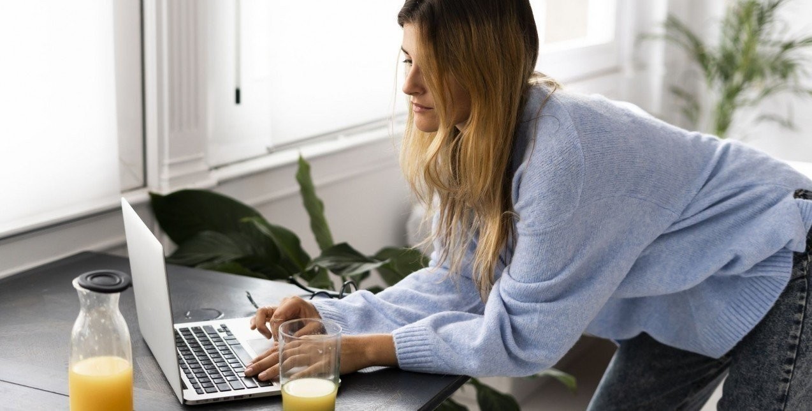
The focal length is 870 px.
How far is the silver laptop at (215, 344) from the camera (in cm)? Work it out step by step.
Opposite edges: (126, 243), (280, 393)
Actual size ~ 28.9 cm
Apparent size = sqrt((280 - 126)**2 + (393 - 243)**2) = 215 px
Distance = focal length * actual size / apparent size = 870 * 28.9 / 215 = 116.9 cm
